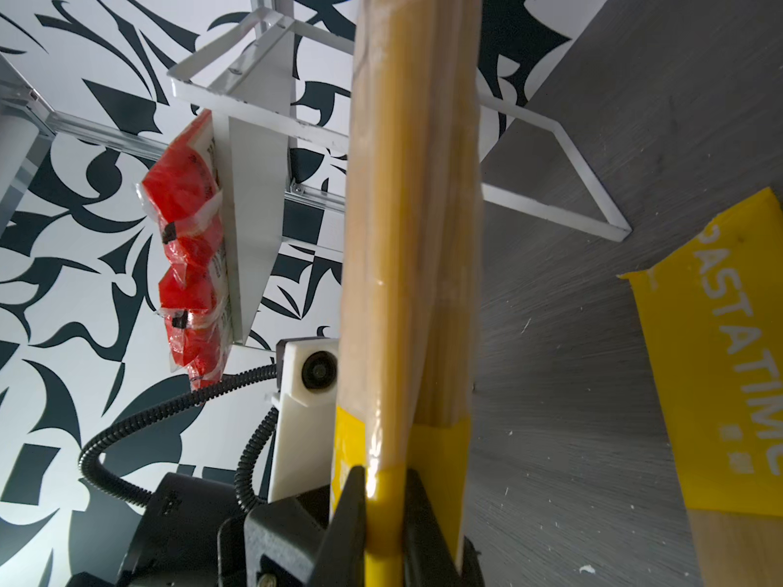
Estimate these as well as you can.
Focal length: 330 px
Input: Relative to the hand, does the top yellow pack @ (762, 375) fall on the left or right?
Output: Going by the photo, right.
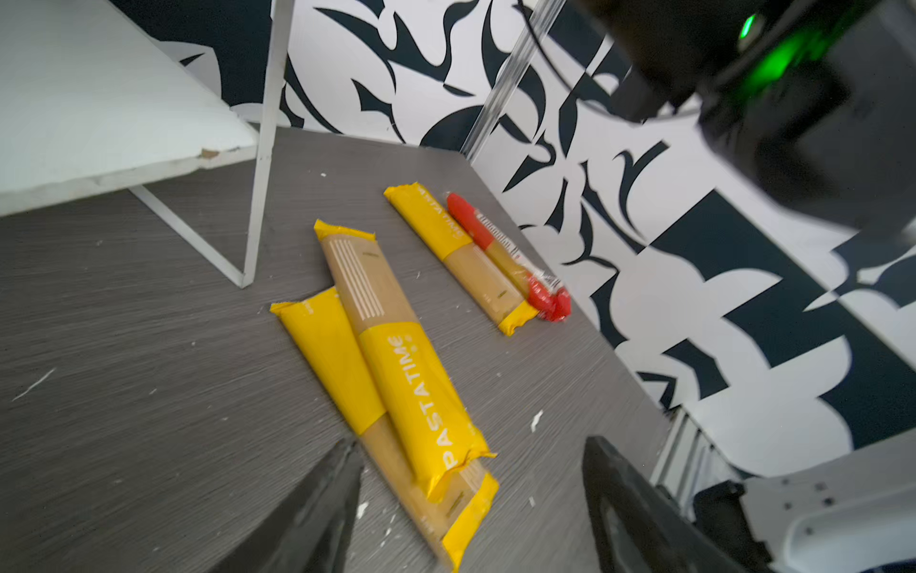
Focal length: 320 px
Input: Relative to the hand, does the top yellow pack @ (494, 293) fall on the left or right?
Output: Going by the photo, right.
